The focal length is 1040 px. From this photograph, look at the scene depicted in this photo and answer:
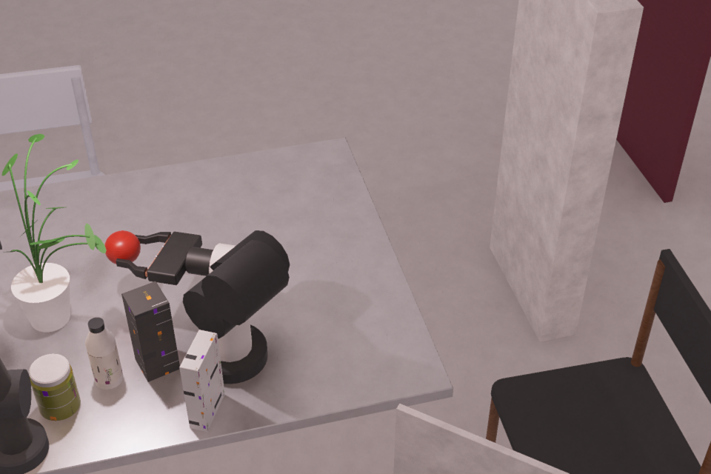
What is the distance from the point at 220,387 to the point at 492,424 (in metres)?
1.006

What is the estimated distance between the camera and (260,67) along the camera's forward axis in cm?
464.5

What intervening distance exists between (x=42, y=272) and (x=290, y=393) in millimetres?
558

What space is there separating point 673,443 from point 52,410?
1.481 meters

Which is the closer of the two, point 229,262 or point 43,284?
point 229,262

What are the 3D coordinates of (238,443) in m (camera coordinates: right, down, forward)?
(-0.350, 0.616, 3.114)

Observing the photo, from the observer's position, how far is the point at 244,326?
2.012m

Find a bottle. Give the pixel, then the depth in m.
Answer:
(103, 355), 1.981 m

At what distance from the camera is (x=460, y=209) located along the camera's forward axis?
12.844 feet

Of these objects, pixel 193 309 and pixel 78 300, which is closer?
pixel 193 309

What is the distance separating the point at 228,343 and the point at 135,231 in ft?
1.666

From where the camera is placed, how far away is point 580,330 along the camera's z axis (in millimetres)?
3455

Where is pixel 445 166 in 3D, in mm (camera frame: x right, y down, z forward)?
(355, -279, 4113)

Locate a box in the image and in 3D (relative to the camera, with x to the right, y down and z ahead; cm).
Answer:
(151, 330), at (-38.7, 17.8, 197.9)

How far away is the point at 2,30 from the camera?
4.875 meters

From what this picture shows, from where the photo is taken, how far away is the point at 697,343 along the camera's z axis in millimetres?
2390

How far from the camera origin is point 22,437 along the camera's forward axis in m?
1.874

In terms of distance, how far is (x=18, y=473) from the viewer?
188.9 centimetres
